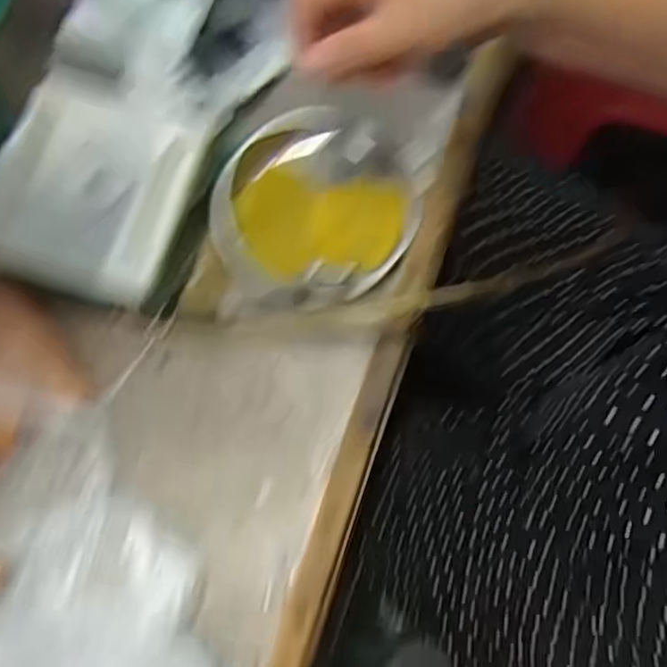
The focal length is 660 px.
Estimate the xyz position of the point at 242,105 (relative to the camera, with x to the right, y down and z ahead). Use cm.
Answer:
(-6.2, -15.9, 49.5)

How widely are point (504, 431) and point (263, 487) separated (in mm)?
200

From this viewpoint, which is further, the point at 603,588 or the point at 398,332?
the point at 398,332

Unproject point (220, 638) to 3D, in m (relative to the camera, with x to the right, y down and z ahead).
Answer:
(-0.067, 0.182, 0.386)

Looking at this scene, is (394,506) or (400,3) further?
(394,506)

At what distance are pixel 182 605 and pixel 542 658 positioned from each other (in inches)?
9.52

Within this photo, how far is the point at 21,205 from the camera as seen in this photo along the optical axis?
429mm

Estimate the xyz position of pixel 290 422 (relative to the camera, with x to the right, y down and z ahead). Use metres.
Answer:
(-0.027, 0.058, 0.428)

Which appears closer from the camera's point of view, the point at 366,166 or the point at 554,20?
the point at 554,20

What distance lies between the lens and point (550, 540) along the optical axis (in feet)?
1.327

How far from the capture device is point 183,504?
41.5 cm

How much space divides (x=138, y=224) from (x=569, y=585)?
0.352 metres

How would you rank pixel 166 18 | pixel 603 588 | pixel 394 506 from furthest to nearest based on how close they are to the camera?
pixel 394 506 → pixel 166 18 → pixel 603 588

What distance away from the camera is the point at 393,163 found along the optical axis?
1.545 feet

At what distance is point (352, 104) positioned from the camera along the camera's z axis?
48.4 centimetres

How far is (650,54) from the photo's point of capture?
379 millimetres

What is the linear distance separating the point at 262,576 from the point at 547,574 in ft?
0.601

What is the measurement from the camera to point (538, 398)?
50.6 cm

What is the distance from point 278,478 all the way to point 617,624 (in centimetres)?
22.3

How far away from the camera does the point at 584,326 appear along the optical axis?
1.589 ft

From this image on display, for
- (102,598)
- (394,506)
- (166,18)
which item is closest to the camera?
(102,598)

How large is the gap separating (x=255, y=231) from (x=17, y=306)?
0.163 meters

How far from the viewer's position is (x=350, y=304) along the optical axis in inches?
16.85
